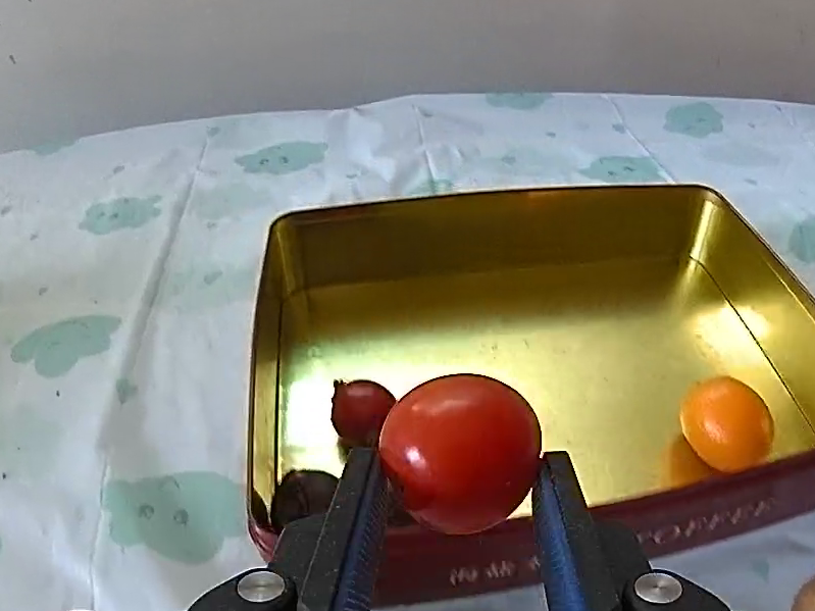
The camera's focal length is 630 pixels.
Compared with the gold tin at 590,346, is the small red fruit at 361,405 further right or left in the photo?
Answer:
left
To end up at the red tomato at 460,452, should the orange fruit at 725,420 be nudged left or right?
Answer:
left
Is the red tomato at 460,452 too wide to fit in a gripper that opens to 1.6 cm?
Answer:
yep
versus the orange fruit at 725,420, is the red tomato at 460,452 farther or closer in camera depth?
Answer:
closer
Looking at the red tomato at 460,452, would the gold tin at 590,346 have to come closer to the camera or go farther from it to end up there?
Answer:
closer
